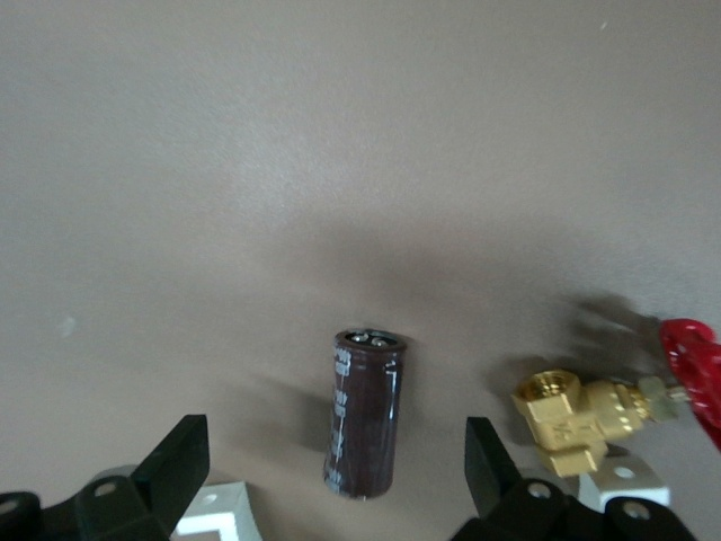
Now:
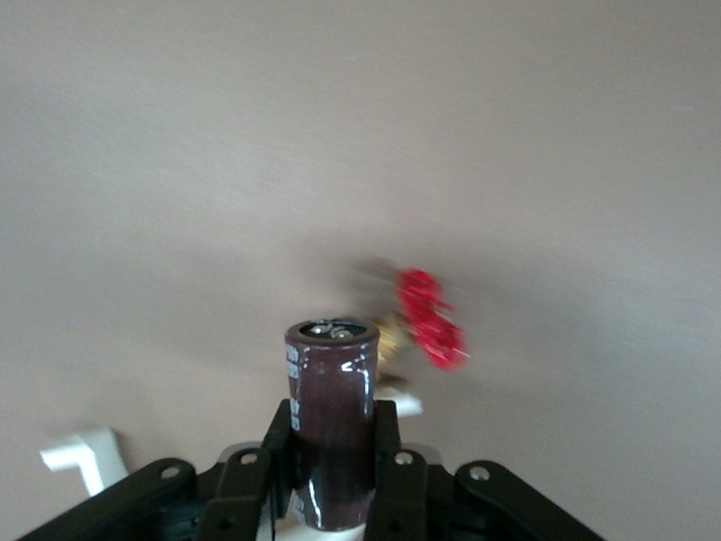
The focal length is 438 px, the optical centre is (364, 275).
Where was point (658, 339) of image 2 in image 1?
out of view
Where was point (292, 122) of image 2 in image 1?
[516, 111]
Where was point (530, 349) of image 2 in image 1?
out of view
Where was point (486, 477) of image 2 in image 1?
on the gripper
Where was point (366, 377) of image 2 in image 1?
moved
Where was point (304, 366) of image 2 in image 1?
moved
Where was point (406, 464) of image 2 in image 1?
on the gripper
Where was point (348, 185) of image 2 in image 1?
[583, 199]
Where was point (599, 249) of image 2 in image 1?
out of view
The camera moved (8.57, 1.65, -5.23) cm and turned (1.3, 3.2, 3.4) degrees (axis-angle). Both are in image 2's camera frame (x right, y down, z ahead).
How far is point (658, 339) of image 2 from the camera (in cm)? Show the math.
Match in image 1: out of view, so can't triangulate
Depth by eye ≈ 24.1 cm
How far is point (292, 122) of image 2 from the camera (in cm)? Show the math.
Match in image 1: (516, 111)
Lens distortion: small
Without the rotation = (516, 111) rotated by (-1.3, -3.2, -3.4) degrees = (479, 117)
Shift in x = 479 - 292 = 187 px
Pixels from centre = 479 - 364 = 115 px
Depth = (focal length · move right - pixels from centre · move ahead) / shift = (438 · 8.57 - 115 · (-5.23)) / 187 = (3753.66 - (-601.45)) / 187 = 4355.11 / 187 = 23.3 cm
